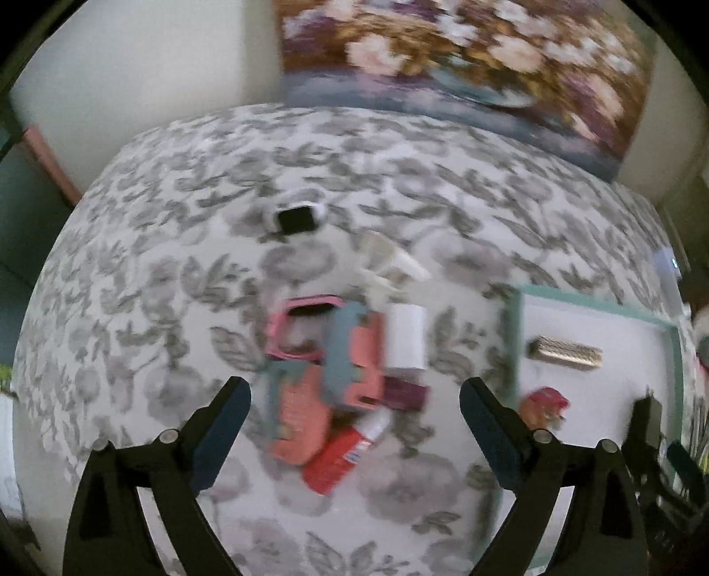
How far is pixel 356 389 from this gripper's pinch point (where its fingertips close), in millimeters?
27

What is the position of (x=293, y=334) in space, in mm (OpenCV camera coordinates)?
(-47, 24, 209)

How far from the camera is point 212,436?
0.072m

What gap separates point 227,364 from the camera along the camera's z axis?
0.660 feet

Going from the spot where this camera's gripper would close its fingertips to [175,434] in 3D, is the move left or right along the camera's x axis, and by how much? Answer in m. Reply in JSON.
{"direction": "left", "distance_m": 0.056}

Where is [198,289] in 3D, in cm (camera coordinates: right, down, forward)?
(-14.8, -1.4, 23.0)

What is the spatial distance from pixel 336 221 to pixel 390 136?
165 mm

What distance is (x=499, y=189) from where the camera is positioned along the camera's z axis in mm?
262

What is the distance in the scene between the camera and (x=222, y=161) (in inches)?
12.30

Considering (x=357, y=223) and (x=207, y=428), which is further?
(x=357, y=223)

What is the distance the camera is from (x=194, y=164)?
0.319 m

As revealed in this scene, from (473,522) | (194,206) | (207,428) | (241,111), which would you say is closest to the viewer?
(207,428)

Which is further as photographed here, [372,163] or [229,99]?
[229,99]

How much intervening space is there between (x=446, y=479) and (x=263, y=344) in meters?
0.175

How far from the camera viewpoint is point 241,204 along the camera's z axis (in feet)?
0.881

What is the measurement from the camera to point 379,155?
0.289 m

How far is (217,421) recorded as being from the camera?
78 millimetres

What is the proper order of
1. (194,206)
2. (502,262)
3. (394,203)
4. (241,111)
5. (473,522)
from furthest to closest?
1. (241,111)
2. (194,206)
3. (394,203)
4. (502,262)
5. (473,522)

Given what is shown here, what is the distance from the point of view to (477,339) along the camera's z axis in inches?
7.83

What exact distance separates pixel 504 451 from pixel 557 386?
16.3cm

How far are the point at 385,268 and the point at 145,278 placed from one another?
263 millimetres

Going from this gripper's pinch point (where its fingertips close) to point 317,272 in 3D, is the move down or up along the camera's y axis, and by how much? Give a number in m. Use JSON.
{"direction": "up", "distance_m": 0.062}

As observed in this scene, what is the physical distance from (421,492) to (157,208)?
43.6cm

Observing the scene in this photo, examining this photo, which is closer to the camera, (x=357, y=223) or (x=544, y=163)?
(x=357, y=223)

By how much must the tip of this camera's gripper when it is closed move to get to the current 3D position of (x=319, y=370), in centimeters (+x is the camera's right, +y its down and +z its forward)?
(-2.1, 0.7, 3.5)

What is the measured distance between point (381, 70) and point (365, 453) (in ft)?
1.505

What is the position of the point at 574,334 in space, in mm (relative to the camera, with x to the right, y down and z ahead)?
(203, 28, 189)
